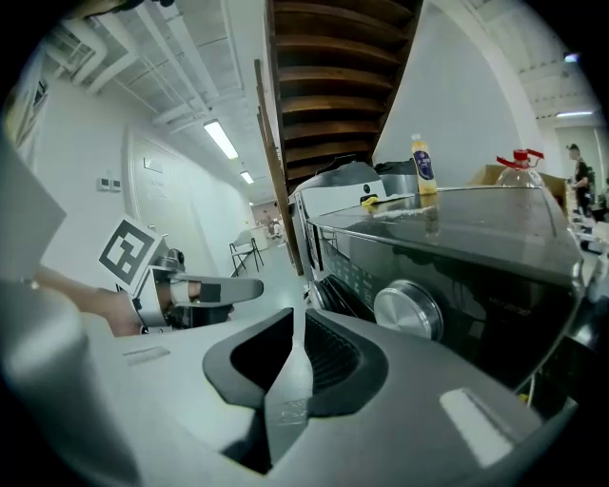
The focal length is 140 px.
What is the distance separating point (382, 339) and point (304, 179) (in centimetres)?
185.7

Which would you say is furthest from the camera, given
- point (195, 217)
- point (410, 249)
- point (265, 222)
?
point (265, 222)

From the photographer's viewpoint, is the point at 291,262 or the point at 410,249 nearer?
the point at 410,249

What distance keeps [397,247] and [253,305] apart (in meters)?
1.71

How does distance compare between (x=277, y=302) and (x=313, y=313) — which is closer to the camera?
(x=313, y=313)

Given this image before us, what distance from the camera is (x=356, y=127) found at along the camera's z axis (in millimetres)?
1266

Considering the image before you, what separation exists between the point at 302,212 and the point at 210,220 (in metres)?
2.03

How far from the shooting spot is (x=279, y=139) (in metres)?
1.18

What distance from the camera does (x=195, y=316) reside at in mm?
128

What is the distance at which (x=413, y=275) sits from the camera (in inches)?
3.65

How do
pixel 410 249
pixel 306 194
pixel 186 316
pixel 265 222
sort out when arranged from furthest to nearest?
1. pixel 265 222
2. pixel 306 194
3. pixel 186 316
4. pixel 410 249

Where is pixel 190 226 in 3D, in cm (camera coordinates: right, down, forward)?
(-149.8, -17.7, 162.2)

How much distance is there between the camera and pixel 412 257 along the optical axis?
0.09m

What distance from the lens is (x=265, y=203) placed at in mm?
4210

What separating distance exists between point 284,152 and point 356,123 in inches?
33.75

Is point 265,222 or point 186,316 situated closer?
point 186,316

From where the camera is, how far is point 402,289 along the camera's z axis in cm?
9.3

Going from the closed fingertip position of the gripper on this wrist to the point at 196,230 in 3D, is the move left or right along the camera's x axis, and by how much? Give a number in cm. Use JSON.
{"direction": "left", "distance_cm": 148.4}

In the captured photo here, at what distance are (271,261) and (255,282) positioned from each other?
2.78 meters

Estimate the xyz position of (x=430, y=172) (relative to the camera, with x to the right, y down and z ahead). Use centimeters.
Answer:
(42.1, -22.5, 36.0)

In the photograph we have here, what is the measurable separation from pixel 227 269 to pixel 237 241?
63.4cm

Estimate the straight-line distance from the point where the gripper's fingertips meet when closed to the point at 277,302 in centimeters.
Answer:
150.7

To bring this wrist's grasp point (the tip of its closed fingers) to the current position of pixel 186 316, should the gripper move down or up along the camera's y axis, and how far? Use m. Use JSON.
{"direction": "down", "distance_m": 0.030}

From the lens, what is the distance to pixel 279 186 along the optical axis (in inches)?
66.97

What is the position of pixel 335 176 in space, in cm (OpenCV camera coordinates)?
(16.4, -33.0, 69.9)

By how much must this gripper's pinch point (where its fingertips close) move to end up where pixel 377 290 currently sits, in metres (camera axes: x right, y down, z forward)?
(0.086, 0.001, 0.033)

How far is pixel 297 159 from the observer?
4.657ft
